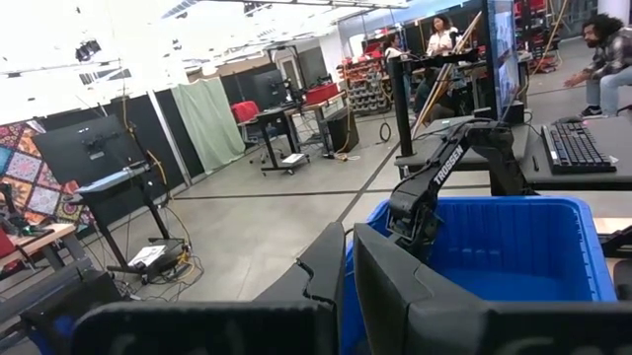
Q1. Assess if the spot at pixel (x=205, y=272) is at a larger distance from the camera than the spot at pixel (x=19, y=308).
A1. yes

Q2. Assess if the spot at pixel (x=59, y=228) is at a larger distance from the camera than the spot at pixel (x=196, y=245).
A2. no

Q3. Assess if the spot at pixel (x=394, y=62) is at a larger distance from the camera than the spot at pixel (x=32, y=311).
A3. no

